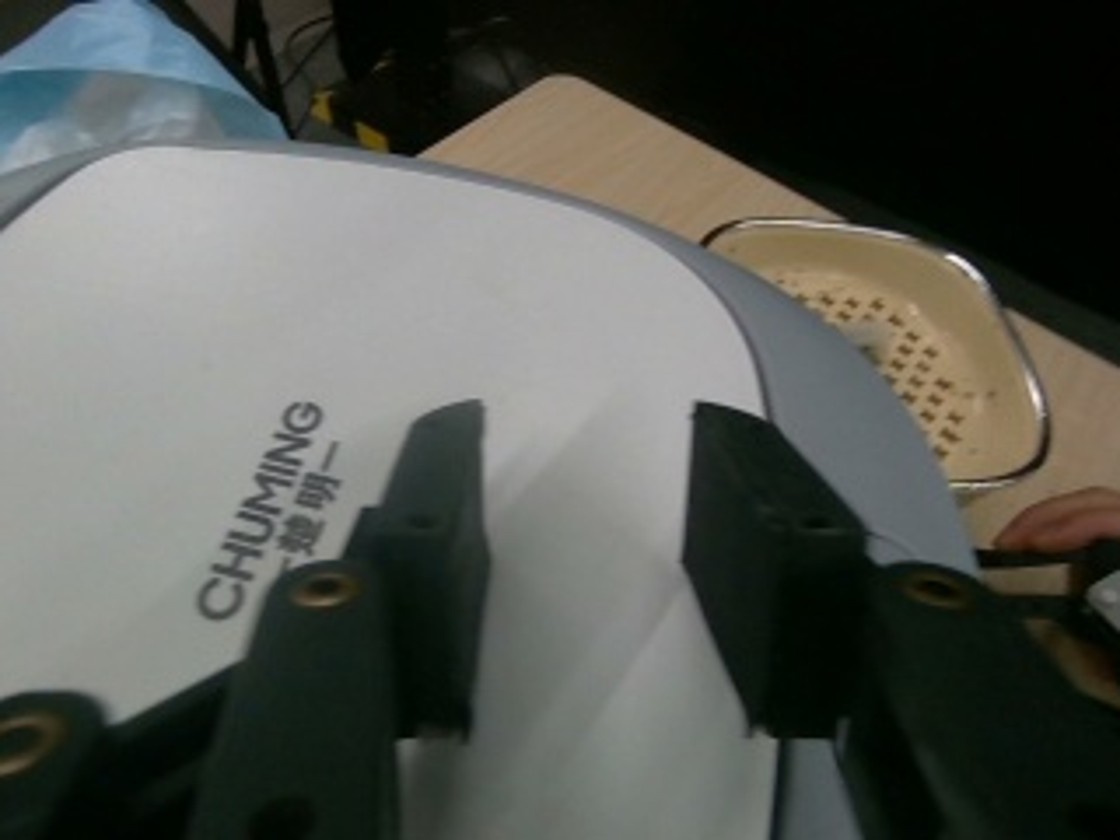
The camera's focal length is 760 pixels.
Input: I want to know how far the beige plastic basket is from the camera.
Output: 35.0 centimeters.
